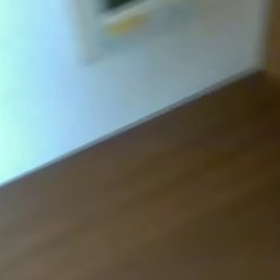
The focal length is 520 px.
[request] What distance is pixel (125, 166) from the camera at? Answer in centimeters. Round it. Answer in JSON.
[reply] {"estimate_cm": 62}
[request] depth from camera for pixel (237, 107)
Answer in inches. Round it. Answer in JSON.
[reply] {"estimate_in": 26}
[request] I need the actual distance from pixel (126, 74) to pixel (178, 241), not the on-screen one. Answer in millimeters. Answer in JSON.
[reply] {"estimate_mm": 187}
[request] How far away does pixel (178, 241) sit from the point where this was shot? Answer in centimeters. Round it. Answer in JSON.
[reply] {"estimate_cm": 56}
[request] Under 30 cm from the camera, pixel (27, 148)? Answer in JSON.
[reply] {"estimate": false}
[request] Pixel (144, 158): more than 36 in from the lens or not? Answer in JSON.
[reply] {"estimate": false}
